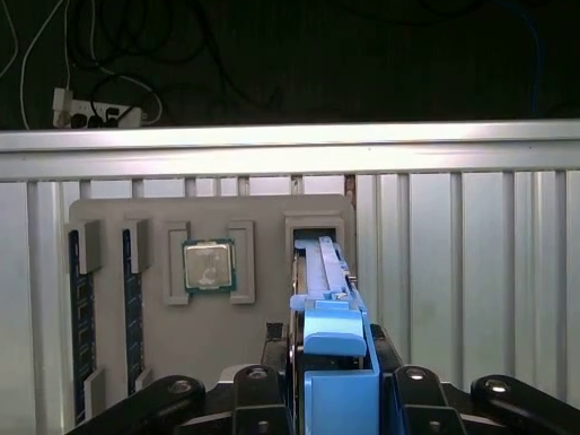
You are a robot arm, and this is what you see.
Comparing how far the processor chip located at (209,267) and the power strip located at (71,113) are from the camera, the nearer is the processor chip.
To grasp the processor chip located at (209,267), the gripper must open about 35mm.
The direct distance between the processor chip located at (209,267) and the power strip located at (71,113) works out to 1007mm.
